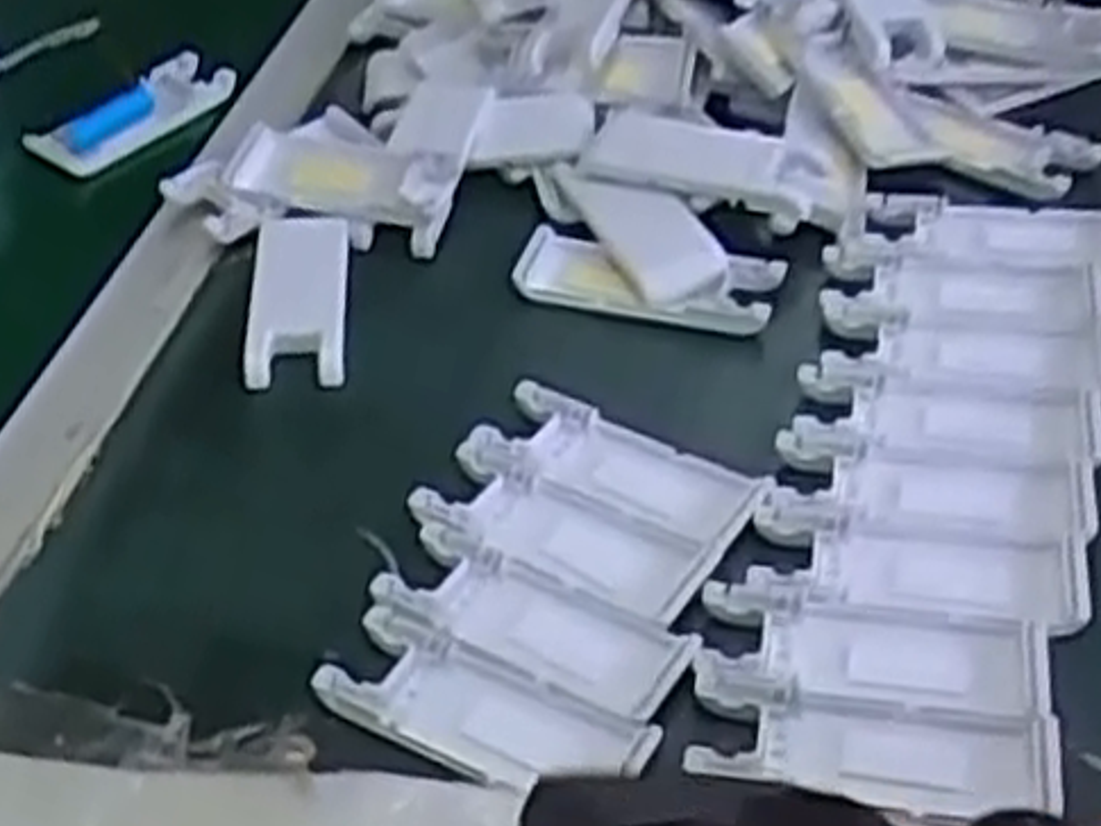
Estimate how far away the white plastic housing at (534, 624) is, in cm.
53.4
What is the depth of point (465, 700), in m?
0.501
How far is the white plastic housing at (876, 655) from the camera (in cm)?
50.6
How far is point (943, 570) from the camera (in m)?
0.526
